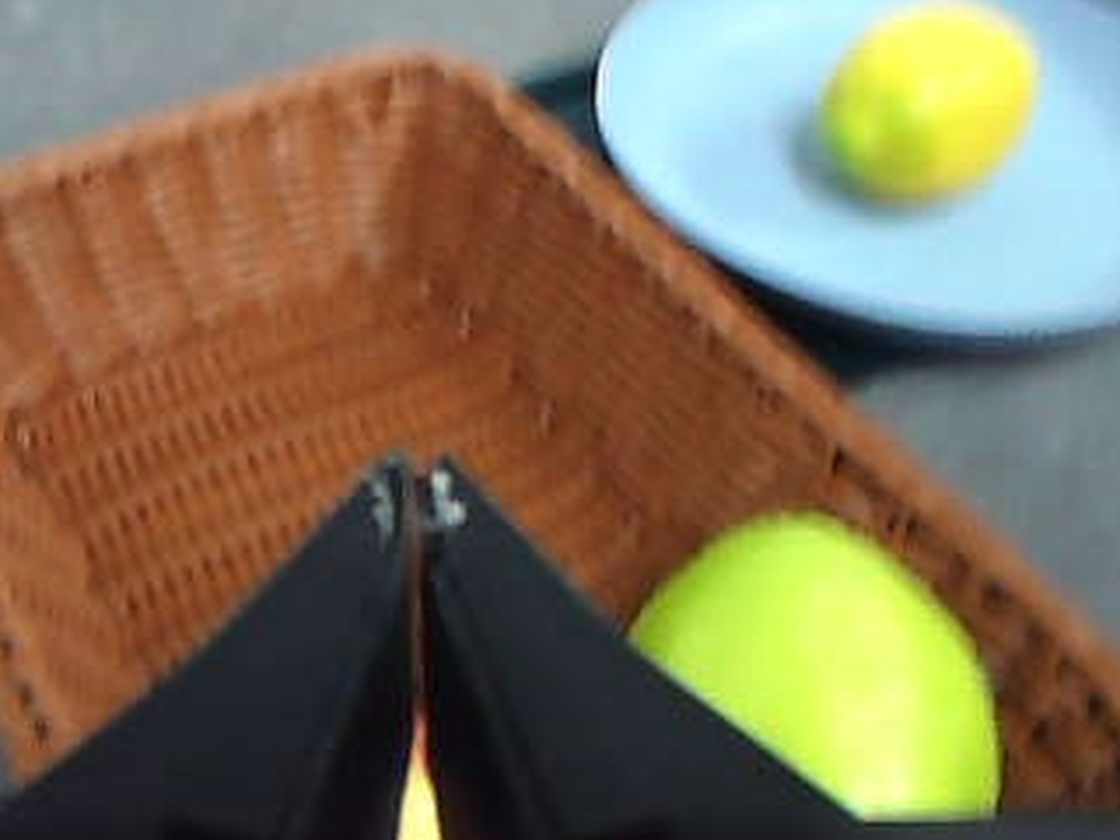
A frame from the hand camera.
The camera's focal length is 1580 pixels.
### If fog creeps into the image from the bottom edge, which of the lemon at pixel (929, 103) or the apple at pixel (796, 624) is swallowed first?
The apple.

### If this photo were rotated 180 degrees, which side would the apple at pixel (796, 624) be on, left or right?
Left.

